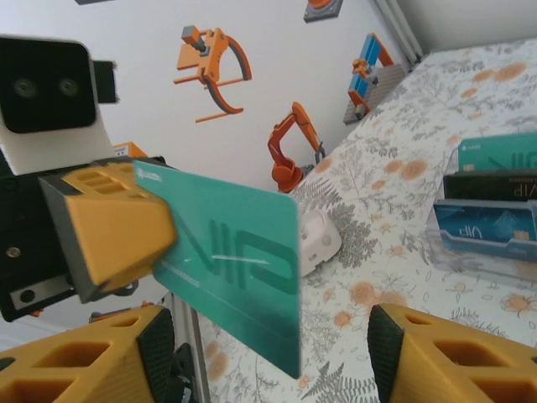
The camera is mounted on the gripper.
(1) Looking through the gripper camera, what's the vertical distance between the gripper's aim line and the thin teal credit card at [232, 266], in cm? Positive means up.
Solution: +0.9
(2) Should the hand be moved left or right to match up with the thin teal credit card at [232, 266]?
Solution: left
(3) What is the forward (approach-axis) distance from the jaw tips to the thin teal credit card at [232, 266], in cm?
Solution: 1.3
